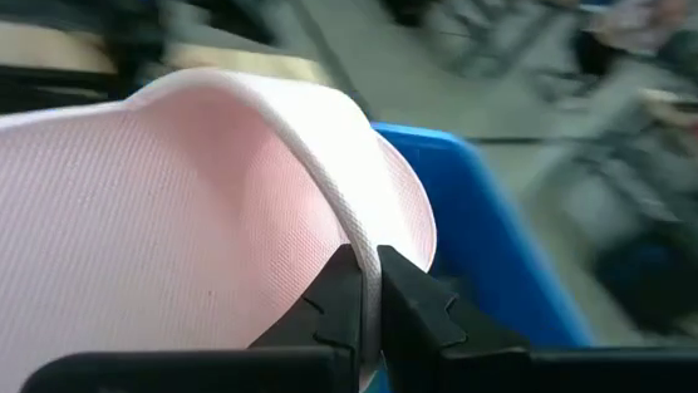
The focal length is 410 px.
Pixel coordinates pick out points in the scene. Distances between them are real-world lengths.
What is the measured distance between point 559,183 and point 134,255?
138.64 inches

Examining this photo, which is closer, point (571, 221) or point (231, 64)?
point (231, 64)

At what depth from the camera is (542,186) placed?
307.1 centimetres

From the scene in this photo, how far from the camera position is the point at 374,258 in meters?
0.091

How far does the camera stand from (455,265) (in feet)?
1.950

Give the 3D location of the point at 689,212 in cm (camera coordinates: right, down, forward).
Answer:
(202.6, 9.7, 246.0)

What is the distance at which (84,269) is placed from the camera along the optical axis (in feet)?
0.402

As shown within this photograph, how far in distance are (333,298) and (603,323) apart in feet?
9.160

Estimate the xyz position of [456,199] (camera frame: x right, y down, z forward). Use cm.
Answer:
(15.3, 0.3, 59.0)

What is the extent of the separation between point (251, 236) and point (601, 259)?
9.950 feet

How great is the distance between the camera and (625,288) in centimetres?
249.6

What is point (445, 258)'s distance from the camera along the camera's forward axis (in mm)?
607

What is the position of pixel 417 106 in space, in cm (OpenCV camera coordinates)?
(49.4, -65.5, 296.4)

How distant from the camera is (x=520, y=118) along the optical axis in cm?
366.0

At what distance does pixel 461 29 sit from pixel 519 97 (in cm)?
86.1

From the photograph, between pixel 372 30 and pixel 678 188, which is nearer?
pixel 678 188

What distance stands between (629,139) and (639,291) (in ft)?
3.237

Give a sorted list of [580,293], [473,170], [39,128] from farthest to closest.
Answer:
1. [580,293]
2. [473,170]
3. [39,128]

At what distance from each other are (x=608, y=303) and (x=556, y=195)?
87.7cm

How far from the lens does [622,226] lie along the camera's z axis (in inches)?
126.11

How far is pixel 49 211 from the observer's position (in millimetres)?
117

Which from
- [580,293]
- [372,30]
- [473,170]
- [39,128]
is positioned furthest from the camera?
[372,30]

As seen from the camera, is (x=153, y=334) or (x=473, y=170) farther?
(x=473, y=170)
